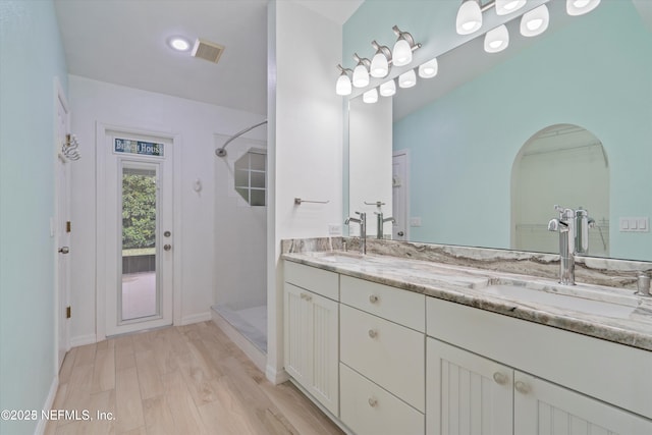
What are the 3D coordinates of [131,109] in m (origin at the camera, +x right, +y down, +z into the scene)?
(-1.93, -1.07, 2.94)

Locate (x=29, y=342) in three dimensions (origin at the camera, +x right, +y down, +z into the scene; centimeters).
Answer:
(-144, 61, 143)

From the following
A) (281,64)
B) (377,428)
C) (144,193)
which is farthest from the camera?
(144,193)

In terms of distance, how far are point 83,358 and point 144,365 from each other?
594mm

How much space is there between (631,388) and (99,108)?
380 cm

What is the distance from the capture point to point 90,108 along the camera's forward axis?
8.98ft

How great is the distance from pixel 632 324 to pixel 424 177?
121cm

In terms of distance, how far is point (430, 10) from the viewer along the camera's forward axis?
1732mm

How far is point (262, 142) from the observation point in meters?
3.71

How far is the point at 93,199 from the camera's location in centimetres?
276

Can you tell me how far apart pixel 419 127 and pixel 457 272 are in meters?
0.92

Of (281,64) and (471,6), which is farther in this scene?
(281,64)

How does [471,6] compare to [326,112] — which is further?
[326,112]

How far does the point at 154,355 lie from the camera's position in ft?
8.22

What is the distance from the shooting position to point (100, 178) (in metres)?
2.79

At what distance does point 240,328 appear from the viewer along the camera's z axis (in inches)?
109

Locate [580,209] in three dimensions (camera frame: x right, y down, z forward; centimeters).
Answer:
(100, -3, 117)

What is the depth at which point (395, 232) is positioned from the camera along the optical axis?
1998 mm

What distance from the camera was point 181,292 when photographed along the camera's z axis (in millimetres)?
3209

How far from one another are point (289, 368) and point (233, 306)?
173 cm

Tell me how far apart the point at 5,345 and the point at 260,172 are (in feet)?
9.33

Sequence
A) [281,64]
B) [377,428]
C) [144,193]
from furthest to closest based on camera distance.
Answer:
[144,193]
[281,64]
[377,428]

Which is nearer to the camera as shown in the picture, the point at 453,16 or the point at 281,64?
the point at 453,16
